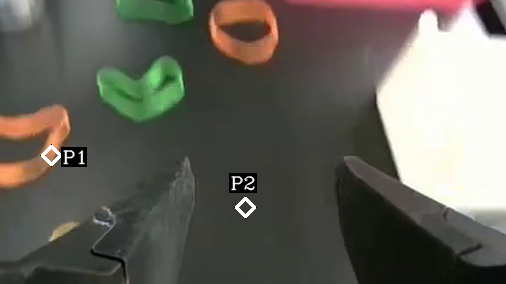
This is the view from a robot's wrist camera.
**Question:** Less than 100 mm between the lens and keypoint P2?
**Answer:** No.

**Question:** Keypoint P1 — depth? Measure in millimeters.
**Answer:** 273 mm.

